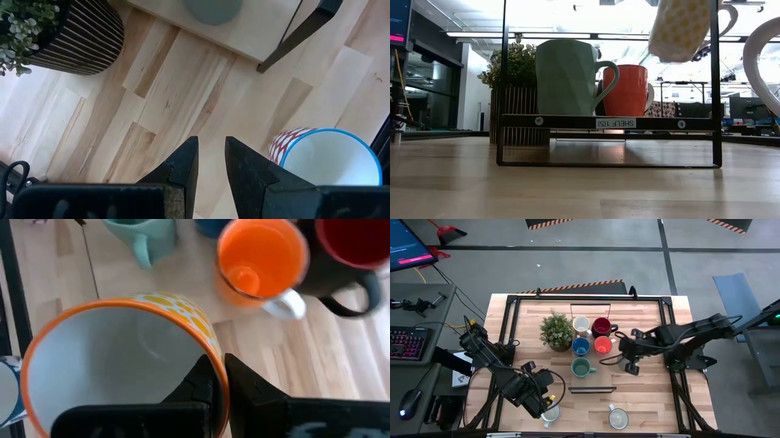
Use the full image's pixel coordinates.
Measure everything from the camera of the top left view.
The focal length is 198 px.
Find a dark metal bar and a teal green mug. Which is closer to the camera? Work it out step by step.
Dark metal bar: at (298, 33), depth: about 14.0 cm
Teal green mug: at (213, 9), depth: about 25.2 cm
Comparison: 14.0 < 25.2
Closer: dark metal bar
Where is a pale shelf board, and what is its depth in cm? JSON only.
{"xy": [262, 30], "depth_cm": 24.3}
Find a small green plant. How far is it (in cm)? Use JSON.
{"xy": [29, 28], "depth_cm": 16.7}
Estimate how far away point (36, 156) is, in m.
0.34
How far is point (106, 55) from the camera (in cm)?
29.2
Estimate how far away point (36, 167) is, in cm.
33.6
